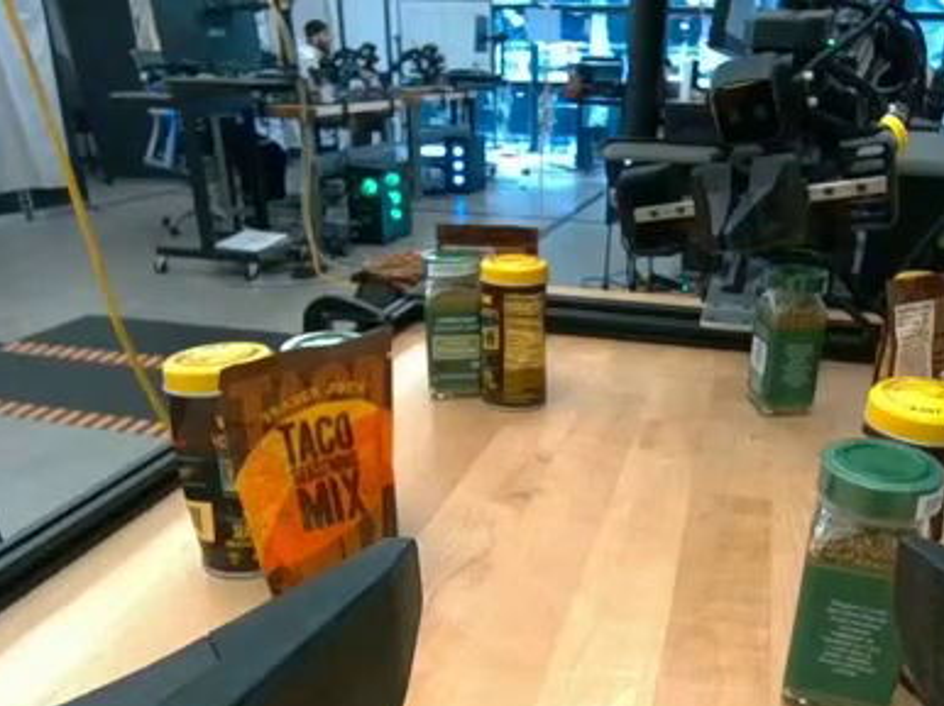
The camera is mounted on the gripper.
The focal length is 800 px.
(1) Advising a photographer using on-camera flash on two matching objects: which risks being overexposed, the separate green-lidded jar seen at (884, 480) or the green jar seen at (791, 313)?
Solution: the separate green-lidded jar
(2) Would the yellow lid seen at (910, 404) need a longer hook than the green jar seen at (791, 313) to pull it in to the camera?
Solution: no
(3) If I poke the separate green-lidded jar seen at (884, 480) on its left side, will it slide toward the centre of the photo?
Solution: no
